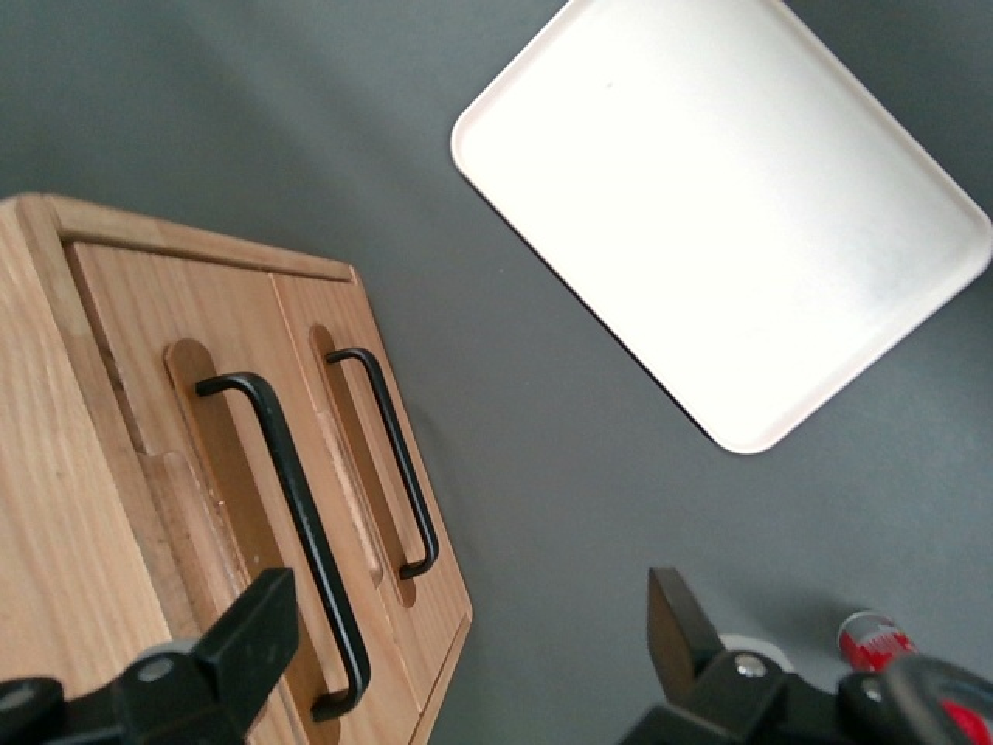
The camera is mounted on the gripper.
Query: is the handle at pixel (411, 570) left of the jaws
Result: Yep
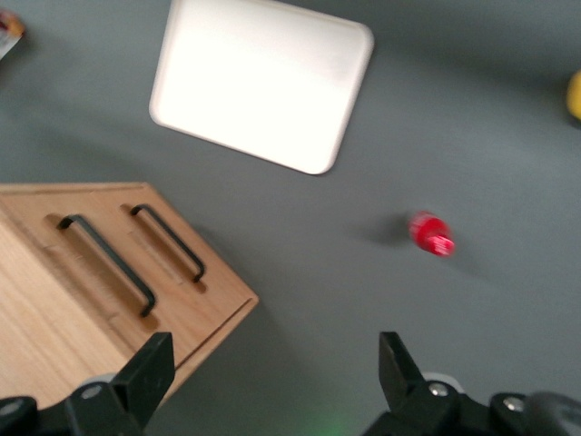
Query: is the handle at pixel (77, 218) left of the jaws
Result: Yep
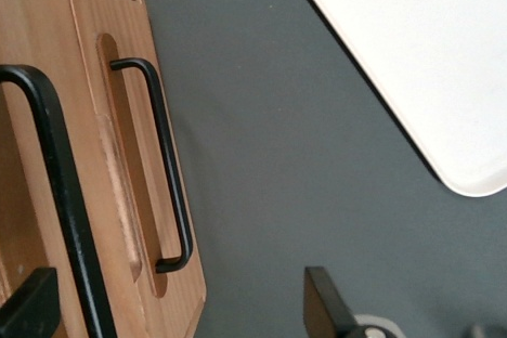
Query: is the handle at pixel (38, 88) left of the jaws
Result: Yep
